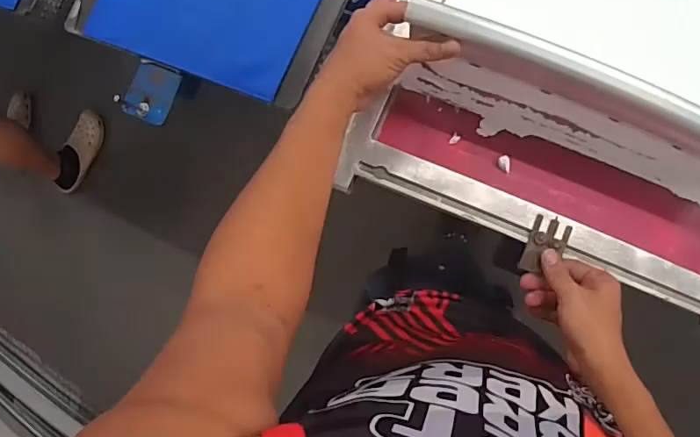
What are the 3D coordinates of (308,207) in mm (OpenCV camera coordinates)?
(-33, -9, 425)

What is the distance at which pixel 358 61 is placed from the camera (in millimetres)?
450

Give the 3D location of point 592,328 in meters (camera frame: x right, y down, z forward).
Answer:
(0.205, 0.097, 0.424)

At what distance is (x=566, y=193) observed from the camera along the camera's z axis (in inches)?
20.71

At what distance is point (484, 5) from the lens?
56.0cm

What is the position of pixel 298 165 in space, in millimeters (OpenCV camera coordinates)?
(-41, -41, 425)

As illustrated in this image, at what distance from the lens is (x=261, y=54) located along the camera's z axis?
0.617 meters

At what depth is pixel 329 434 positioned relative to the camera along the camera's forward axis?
0.222 metres

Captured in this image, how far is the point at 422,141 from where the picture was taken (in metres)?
0.554

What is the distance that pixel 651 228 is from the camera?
0.514 m

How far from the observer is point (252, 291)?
14.64 inches

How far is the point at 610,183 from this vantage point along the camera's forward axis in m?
0.524
